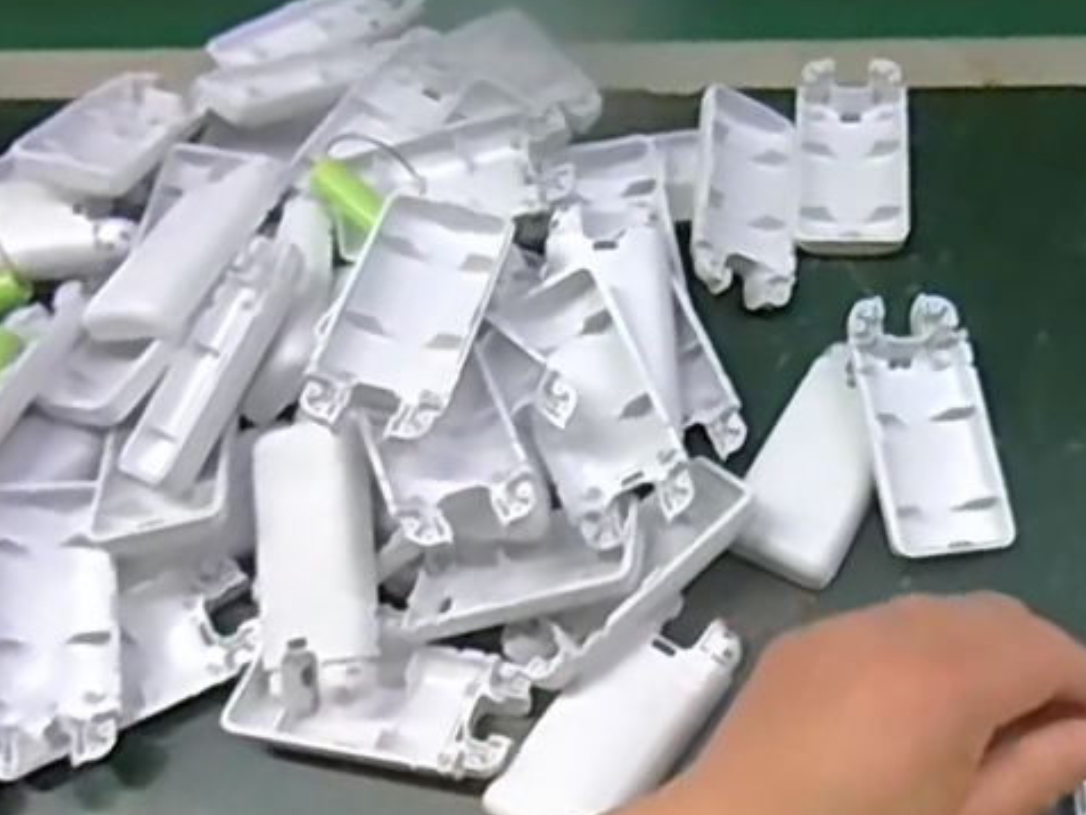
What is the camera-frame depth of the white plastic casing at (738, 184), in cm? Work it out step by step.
Opposite edges: (754, 98), (745, 307)
True span parallel to the image plane ≈ 8.3 cm
Apparent span = sqrt((754 - 745)^2 + (307 - 98)^2) = 209 px
Focal length ≈ 1300 px
Depth = focal length * true span / apparent span = 1300 * 8.3 / 209 = 51.6 cm
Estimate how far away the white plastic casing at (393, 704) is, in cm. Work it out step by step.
Opposite edges: (230, 696), (513, 742)
True span parallel to the image plane ≈ 9.4 cm
Apparent span = sqrt((513 - 230)^2 + (742 - 696)^2) = 287 px
Depth = focal length * true span / apparent span = 1300 * 9.4 / 287 = 42.6 cm
